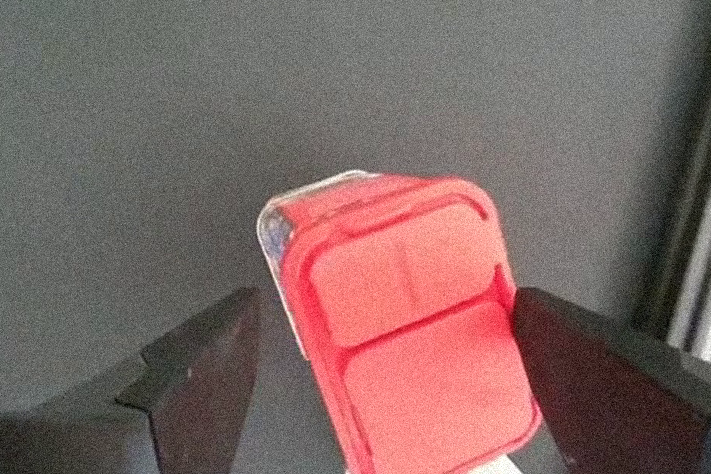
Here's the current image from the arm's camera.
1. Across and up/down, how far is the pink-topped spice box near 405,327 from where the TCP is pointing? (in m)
0.003 right; 0.001 down
